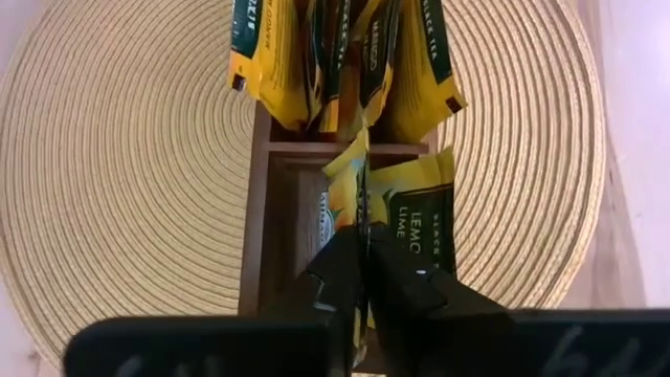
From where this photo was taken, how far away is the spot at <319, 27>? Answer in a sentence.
In camera coordinates, the spot at <319, 27> has a depth of 12.4 centimeters.
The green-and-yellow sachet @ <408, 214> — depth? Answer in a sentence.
Relative to the camera, the green-and-yellow sachet @ <408, 214> sits at a depth of 11.9 centimeters.
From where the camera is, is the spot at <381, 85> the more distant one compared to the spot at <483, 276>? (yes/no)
no
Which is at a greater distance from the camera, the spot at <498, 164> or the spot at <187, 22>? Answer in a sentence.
Between the spot at <187, 22> and the spot at <498, 164>, the one that lies farther from the camera is the spot at <187, 22>.
